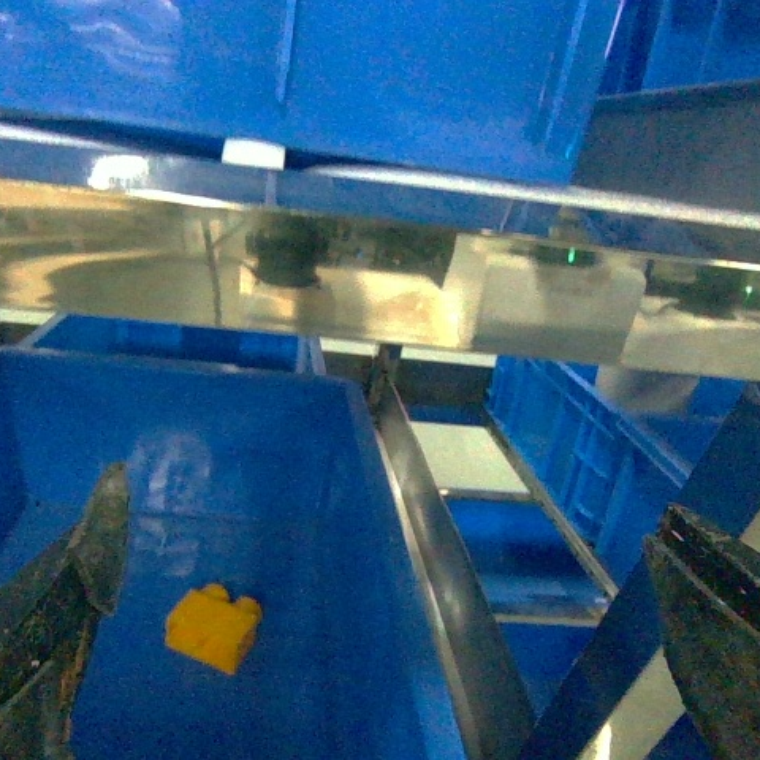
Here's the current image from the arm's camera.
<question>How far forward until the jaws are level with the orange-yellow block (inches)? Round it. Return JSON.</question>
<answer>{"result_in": 10}</answer>
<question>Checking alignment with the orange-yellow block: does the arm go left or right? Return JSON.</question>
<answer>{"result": "left"}</answer>
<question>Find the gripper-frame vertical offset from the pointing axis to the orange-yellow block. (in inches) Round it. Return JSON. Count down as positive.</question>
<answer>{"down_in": 14}</answer>
